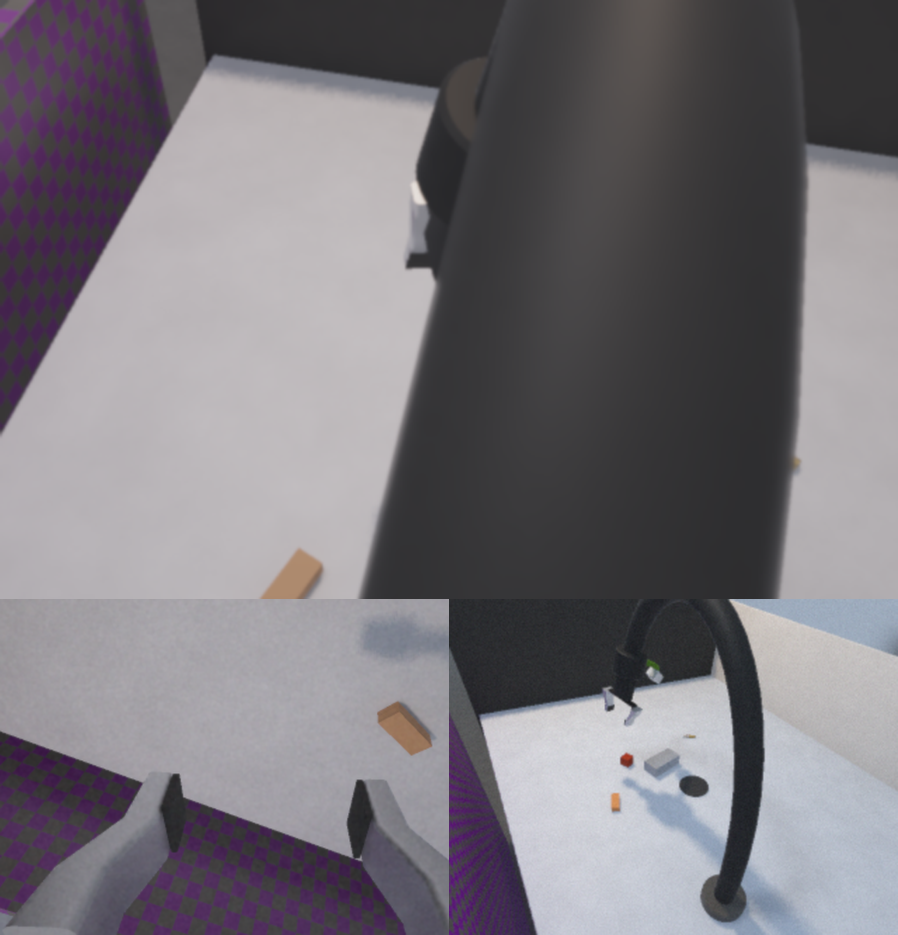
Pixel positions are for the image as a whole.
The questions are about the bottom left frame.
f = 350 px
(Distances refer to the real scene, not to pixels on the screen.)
dist point (308,925) to point (271,605)? A rough figure will do.
Answer:
Approx. 44 centimetres
Which is the closer of the two, point (392,694) or point (378,626)?
Answer:
Point (378,626)
How much distance lies between point (47,841) and point (392,694), point to point? A rough figure will do.
Answer:
Approx. 45 centimetres
More than 100 centimetres between the camera and point (47,841)?
Answer:
No
distance point (370,655) and point (77,680)
A rough figure will do.
Answer:
Approx. 28 centimetres
Which is farther away in this picture, point (77,680) or point (308,925)?
Answer:
Point (308,925)
Camera distance of point (370,655)? A rough figure will do.
Answer:
Approx. 26 centimetres
